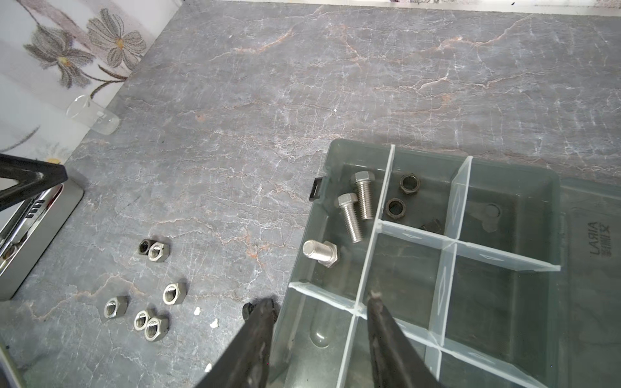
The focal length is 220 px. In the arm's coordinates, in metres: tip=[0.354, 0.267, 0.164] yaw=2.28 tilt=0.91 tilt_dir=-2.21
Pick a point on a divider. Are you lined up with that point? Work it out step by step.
Divider: pixel (373, 235)
Going straight down, the gripper lands at: (349, 303)
Offset right in the image ≈ 0.024 m
Offset up in the image ≈ 0.049 m
Image right, in the arm's axes = (cos(yaw), sin(yaw)) = (cos(2.28), sin(2.28)) = (-0.651, 0.759)
Image up, in the arm's axes = (-sin(yaw), cos(yaw)) = (-0.759, -0.651)
Move = offset right × image right + offset up × image up = 0.024 × (-0.651, 0.759) + 0.049 × (-0.759, -0.651) = (-0.053, -0.014) m
New position = tip + move = (0.354, 0.267) + (-0.053, -0.014) = (0.301, 0.253) m
Length of the move = √((-0.053)² + (-0.014)²) = 0.055 m
Lined up (within 0.02 m)? 0.055 ≥ 0.02, so no
